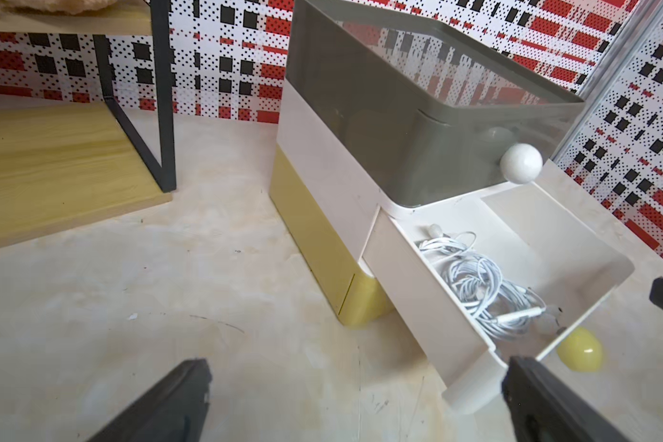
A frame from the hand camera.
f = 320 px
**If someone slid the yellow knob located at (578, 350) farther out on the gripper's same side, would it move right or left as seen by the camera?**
right

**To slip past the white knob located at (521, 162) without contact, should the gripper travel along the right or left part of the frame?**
left

